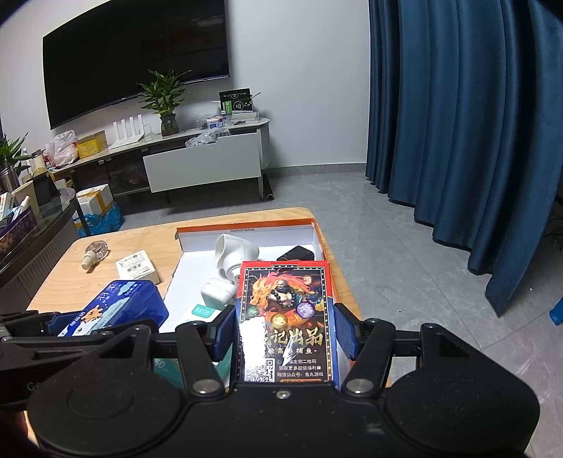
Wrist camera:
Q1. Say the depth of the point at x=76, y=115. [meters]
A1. 1.242 m.

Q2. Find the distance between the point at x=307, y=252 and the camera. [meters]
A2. 0.382 m.

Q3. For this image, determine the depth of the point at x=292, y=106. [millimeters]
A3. 1551 mm.

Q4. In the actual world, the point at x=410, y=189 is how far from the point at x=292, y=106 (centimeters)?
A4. 91.3 cm.

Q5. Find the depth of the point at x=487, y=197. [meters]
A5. 0.807 m.

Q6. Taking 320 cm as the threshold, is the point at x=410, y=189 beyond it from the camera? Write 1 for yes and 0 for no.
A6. 0

